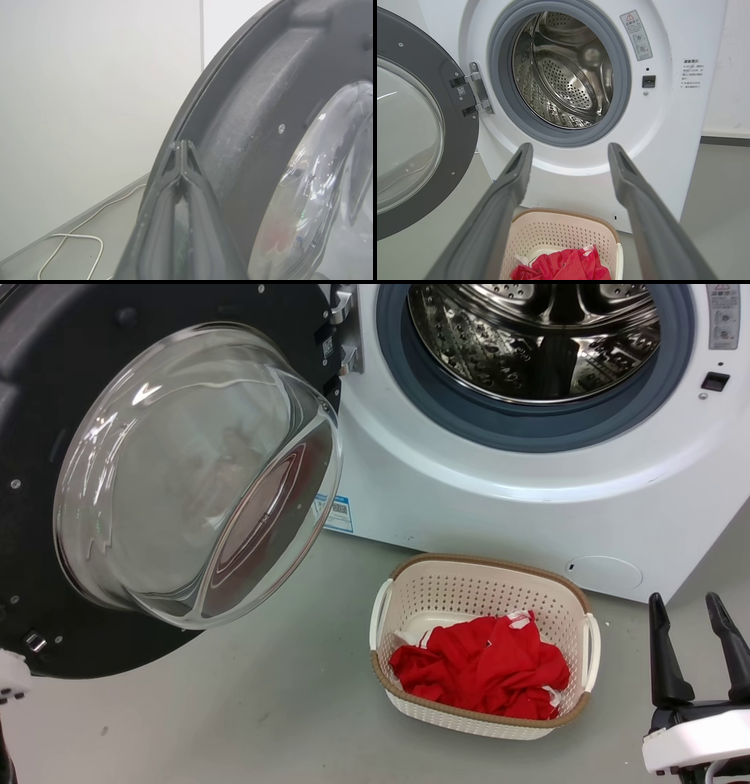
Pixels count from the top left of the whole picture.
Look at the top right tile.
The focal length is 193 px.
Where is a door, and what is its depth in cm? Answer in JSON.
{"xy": [463, 128], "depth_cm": 48.6}
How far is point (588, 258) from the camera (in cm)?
50.3
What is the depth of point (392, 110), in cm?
35.3
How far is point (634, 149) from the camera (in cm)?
43.7
